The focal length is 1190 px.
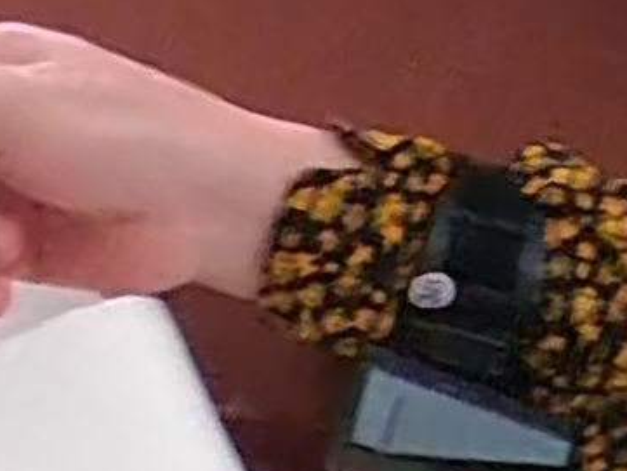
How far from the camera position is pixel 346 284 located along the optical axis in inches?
13.59

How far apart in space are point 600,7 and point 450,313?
0.913ft

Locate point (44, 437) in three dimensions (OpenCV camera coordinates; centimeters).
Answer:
(-7.2, 5.4, 33.5)

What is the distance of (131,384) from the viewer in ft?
1.122

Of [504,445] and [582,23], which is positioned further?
[582,23]

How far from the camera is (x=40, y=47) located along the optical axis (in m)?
0.337

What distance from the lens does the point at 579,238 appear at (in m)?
0.353

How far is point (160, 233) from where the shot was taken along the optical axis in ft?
1.126

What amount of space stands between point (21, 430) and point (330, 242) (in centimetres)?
9.7

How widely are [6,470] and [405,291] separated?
11.8 centimetres

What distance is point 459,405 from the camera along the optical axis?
1.124ft

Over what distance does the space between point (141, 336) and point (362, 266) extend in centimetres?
6.6

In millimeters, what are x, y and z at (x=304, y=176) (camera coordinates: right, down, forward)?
(-2, -17, 340)

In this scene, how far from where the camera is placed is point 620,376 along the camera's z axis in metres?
0.353

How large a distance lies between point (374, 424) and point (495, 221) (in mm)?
70

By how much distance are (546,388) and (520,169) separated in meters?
0.069

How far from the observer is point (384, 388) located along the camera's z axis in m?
0.335

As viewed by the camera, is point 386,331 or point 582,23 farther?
point 582,23

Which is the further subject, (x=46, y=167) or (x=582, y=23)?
(x=582, y=23)

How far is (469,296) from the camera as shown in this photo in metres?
0.347

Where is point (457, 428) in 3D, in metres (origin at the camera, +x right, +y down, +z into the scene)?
(0.041, 0.055, 0.340)
